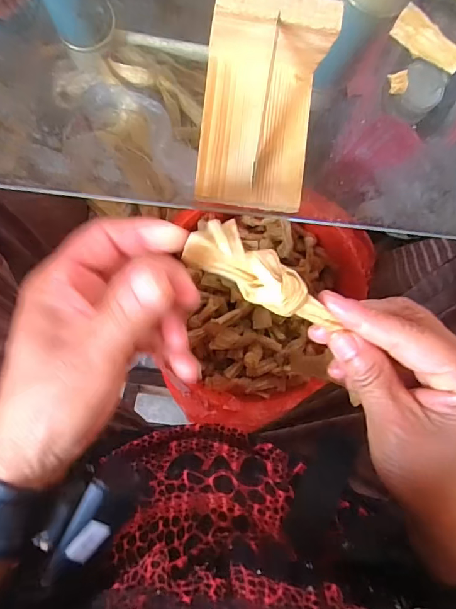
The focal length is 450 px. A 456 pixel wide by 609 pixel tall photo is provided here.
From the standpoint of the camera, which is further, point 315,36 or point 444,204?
point 444,204

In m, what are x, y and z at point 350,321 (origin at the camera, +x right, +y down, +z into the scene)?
(0.060, 0.008, 0.219)

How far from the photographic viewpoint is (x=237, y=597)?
19.8 cm

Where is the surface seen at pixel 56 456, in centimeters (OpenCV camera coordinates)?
(-8.3, 7.4, 21.9)

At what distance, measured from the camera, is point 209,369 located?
0.56 m

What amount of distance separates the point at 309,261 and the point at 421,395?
36.4 cm

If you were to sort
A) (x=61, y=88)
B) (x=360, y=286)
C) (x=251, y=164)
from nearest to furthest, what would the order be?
(x=251, y=164)
(x=360, y=286)
(x=61, y=88)

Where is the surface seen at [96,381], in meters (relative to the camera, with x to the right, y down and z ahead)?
(-0.060, 0.035, 0.204)

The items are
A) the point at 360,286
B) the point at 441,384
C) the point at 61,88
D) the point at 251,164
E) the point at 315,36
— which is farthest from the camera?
the point at 61,88

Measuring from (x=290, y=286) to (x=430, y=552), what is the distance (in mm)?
157

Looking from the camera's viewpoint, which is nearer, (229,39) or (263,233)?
(229,39)

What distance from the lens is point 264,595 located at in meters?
0.21

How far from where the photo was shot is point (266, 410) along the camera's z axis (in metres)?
0.52

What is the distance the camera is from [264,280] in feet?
0.68

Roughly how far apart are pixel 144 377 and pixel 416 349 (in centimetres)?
57.9

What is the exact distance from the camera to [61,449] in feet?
0.71

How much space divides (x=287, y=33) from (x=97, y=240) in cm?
16.9

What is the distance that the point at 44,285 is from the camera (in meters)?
0.22

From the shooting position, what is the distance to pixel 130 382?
0.72 m

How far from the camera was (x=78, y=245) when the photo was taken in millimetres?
231

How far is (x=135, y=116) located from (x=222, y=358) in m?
0.32

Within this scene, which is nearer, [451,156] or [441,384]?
[441,384]
